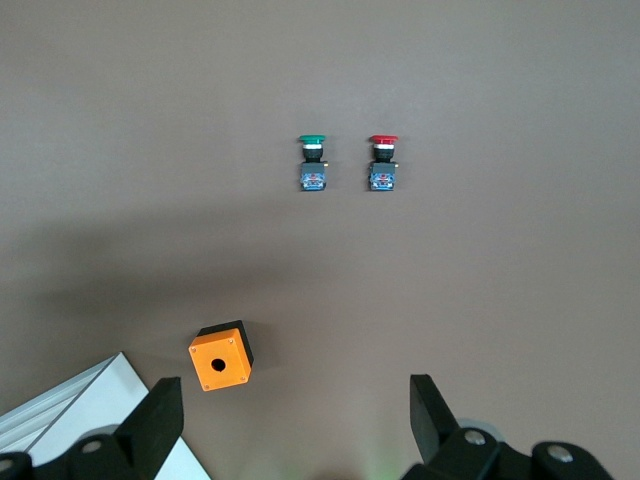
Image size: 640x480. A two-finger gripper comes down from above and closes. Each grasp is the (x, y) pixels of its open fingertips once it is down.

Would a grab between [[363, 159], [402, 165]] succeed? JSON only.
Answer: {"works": true}

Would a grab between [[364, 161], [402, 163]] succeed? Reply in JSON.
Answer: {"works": true}

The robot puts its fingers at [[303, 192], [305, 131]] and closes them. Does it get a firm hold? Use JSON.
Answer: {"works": true}

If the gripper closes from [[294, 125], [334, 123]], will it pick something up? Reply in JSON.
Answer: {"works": false, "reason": "misses"}

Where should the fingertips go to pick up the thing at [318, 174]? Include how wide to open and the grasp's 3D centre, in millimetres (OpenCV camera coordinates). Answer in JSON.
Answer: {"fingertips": [[295, 162], [334, 161]], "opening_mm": 57, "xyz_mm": [-11, -118, 573]}

